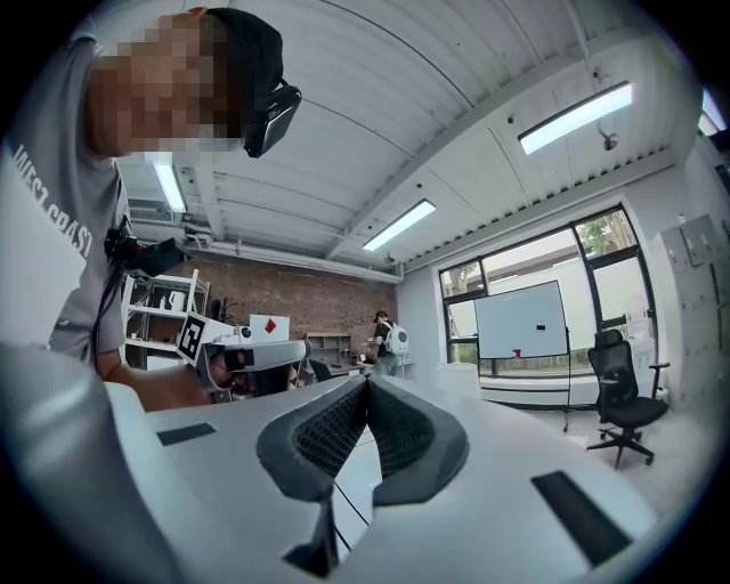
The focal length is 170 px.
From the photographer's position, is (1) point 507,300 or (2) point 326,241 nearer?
(1) point 507,300

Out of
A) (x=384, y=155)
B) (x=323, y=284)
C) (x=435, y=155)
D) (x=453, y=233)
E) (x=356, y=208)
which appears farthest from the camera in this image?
(x=323, y=284)

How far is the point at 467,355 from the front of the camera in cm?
296.7

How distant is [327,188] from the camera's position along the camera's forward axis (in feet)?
6.03

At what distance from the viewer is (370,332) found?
3675 mm

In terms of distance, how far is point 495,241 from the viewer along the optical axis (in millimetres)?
2447

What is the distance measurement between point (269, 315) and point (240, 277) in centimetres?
80.8

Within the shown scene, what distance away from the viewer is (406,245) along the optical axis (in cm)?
321.8

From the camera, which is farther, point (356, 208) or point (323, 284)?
point (323, 284)

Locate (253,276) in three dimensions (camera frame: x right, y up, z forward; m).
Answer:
(-1.914, 0.238, 2.623)

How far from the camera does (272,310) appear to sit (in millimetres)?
2682

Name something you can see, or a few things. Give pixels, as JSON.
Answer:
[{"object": "backpack", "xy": [400, 339]}, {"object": "office chair", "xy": [625, 394]}]

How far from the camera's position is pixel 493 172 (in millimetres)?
1474

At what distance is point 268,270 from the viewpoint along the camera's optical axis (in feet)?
9.13

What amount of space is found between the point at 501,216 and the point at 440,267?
5.152ft

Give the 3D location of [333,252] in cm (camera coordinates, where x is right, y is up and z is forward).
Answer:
(-58.4, 67.3, 298.5)

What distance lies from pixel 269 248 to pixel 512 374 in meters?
4.94

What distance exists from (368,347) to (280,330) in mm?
1992
